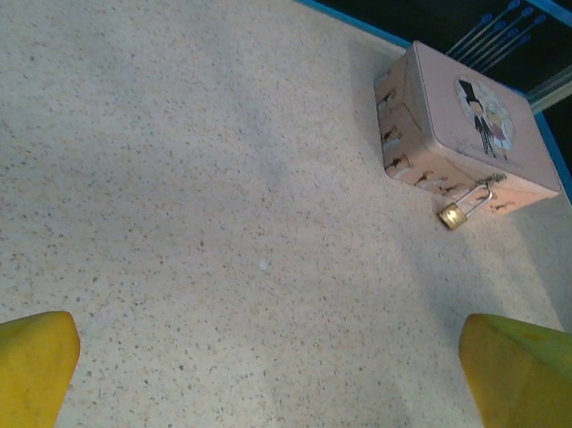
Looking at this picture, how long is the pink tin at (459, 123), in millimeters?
283 millimeters

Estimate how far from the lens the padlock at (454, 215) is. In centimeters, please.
50.8 centimeters

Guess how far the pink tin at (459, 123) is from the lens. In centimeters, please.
48.0 centimeters

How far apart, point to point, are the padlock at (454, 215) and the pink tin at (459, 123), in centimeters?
12.0 centimeters

